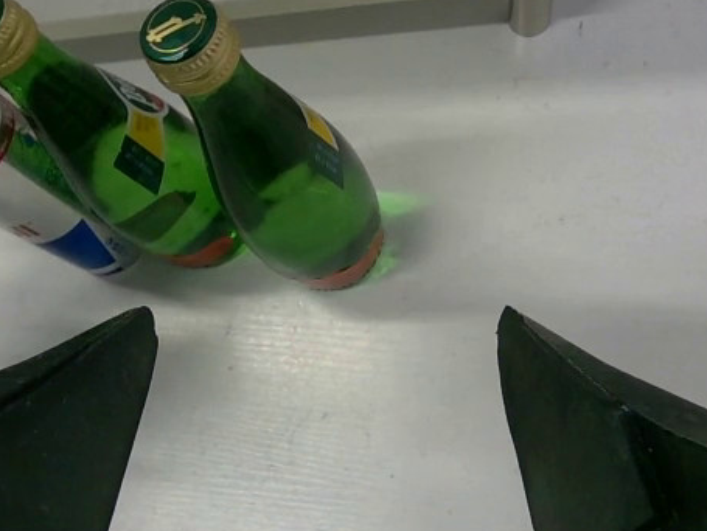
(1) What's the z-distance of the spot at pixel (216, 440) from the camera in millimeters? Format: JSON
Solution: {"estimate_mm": 329}
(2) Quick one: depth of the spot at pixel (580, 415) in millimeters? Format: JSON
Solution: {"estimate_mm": 96}
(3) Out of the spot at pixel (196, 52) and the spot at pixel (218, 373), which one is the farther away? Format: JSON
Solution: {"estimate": "spot at pixel (218, 373)"}
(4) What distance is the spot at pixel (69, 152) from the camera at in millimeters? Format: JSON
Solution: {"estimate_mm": 246}
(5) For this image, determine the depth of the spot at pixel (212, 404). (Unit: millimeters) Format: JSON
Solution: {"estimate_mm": 336}
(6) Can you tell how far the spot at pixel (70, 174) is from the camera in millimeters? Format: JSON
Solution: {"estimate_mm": 258}
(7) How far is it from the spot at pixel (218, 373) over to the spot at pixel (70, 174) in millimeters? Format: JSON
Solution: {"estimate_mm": 137}
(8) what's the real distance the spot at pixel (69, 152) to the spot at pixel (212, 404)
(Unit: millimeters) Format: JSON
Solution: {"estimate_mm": 156}
